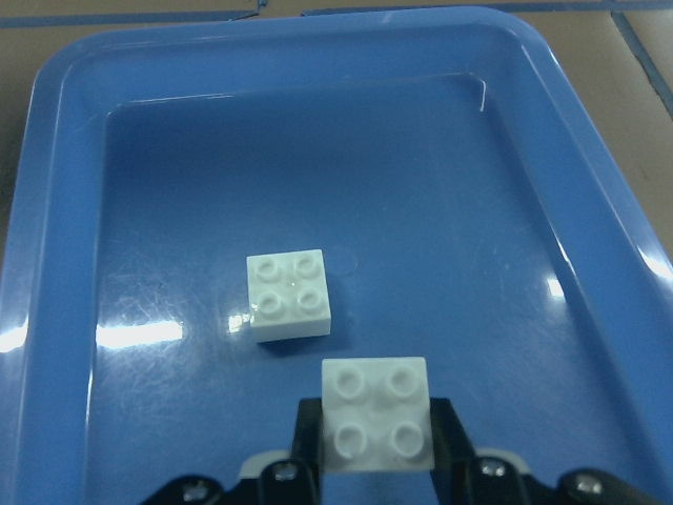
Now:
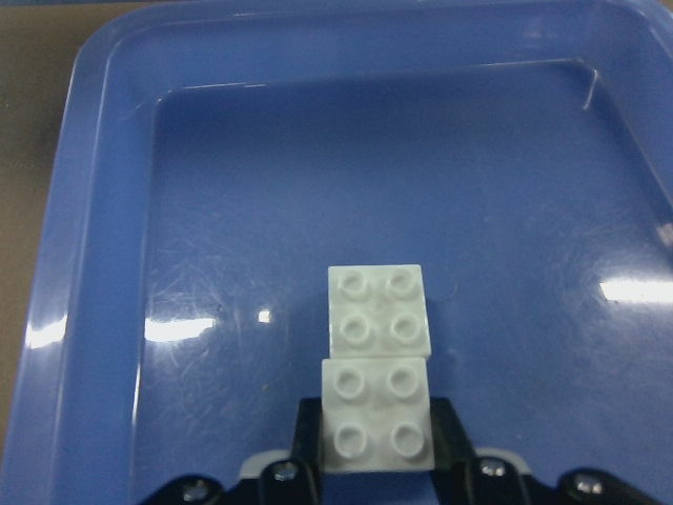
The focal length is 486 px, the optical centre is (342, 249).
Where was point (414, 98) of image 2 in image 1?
[331, 108]
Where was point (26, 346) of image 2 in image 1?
out of view
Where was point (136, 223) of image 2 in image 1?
[90, 219]
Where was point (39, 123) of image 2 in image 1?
[4, 135]
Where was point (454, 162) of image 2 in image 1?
[361, 162]
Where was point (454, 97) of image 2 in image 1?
[365, 106]
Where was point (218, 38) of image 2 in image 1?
[158, 60]
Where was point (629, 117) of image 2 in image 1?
[508, 121]
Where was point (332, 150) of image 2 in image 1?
[259, 154]
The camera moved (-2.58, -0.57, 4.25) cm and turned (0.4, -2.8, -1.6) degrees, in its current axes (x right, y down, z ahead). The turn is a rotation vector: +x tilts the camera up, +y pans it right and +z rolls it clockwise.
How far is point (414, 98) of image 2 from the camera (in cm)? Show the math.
Same point in image 1: (331, 108)
Lens distortion: small
With the camera's turn undone = (331, 108) rotated by (-0.4, 2.8, 1.6) degrees = (359, 112)
Shift in x = 359 − 414 = -55 px
Pixels from centre = 359 − 342 = 17 px
Depth = (focal length × move right − pixels from centre × move ahead) ÷ shift = (486 × (-2.58) − 17 × 4.25) ÷ (-55) = (-1253.88 − 72.25) ÷ (-55) = -1326.13 ÷ (-55) = 24.1 cm
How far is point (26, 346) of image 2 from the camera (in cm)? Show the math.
Same point in image 1: out of view, so can't triangulate
Estimated depth ≈ 14.0 cm
